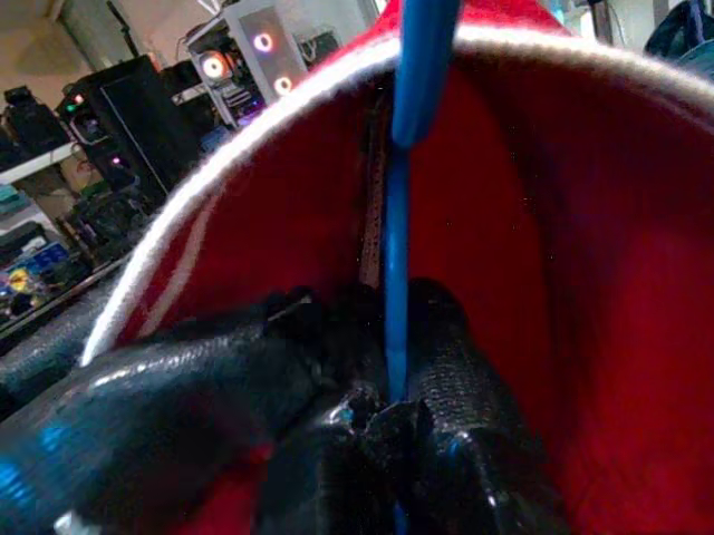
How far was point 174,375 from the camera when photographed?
0.06m

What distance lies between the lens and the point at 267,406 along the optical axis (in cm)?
6.4

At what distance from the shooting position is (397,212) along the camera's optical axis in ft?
0.23

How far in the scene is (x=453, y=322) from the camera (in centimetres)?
7.2

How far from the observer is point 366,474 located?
56 millimetres

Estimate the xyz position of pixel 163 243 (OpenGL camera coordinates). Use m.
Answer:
(-0.028, 0.002, -0.064)

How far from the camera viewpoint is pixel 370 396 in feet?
0.20

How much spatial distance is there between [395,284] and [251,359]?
0.079 ft

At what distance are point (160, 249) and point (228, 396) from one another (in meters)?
0.02

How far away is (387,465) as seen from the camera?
59 mm

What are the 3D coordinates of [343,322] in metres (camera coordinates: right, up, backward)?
(-0.003, -0.010, -0.071)

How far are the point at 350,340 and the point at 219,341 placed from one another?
1.9cm

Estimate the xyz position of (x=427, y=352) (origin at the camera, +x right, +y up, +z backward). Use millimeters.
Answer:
(10, -14, -66)

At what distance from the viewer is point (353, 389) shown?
61 mm

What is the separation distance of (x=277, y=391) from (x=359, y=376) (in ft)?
0.04

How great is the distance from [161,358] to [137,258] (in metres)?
0.01

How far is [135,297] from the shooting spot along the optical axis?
0.07 meters
